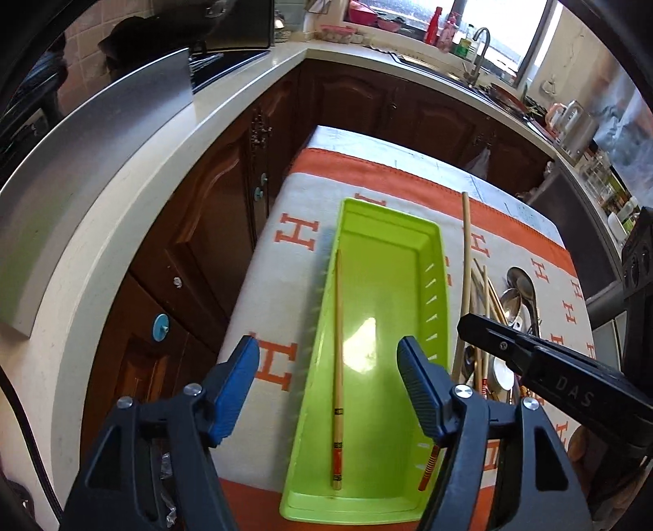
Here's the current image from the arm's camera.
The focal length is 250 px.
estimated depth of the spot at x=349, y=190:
336 mm
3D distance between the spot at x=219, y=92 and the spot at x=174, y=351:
394 mm
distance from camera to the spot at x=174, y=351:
312 mm
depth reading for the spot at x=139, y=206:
165 mm
